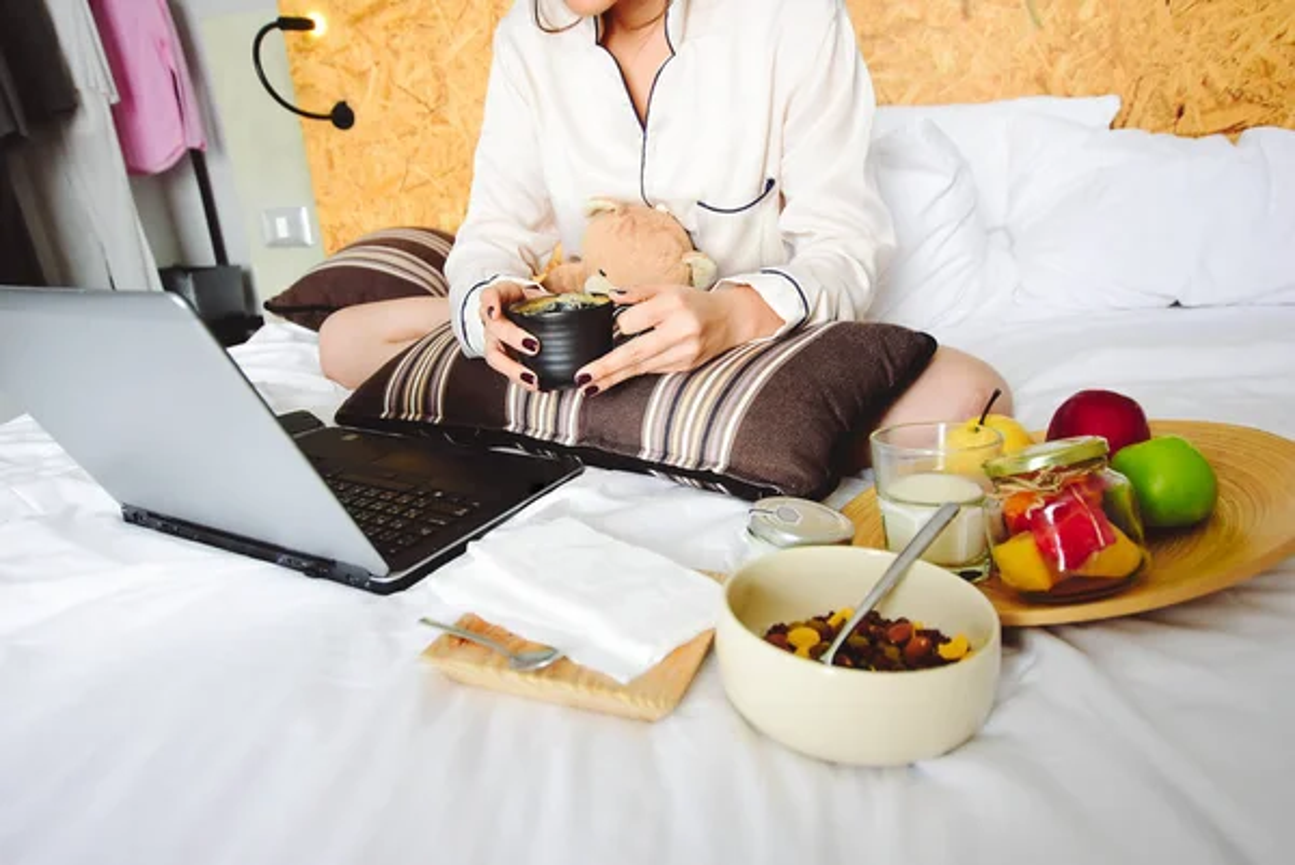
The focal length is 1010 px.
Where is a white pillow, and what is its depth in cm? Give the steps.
Pixel: (996, 134)
Edge pixels: (875, 134), (1114, 117)
Span in pixels = sqrt((1114 - 875)^2 + (134 - 117)^2) = 240 px
True span ≈ 32.1 cm
Distance = focal length * true span / span in pixels = 1010 * 32.1 / 240 = 135.1 cm
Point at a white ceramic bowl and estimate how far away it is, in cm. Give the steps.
Pixel: (851, 693)
Edge pixels: (717, 626), (996, 691)
Span in pixels = sqrt((996 - 717)^2 + (691 - 626)^2) = 286 px
True span ≈ 13.2 cm
Distance = focal length * true span / span in pixels = 1010 * 13.2 / 286 = 46.6 cm
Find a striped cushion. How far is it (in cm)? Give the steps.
Pixel: (670, 415)
Edge pixels: (337, 415), (924, 367)
Span in pixels = sqrt((924 - 337)^2 + (415 - 367)^2) = 589 px
True span ≈ 46.4 cm
Distance = focal length * true span / span in pixels = 1010 * 46.4 / 589 = 79.6 cm
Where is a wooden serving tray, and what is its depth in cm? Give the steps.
Pixel: (568, 674)
Edge pixels: (424, 656), (687, 689)
Span in pixels = sqrt((687 - 424)^2 + (689 - 656)^2) = 265 px
True span ≈ 13.7 cm
Distance = focal length * true span / span in pixels = 1010 * 13.7 / 265 = 52.2 cm
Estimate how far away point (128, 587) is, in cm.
65.9
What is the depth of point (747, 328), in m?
0.852
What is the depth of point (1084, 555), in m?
0.531
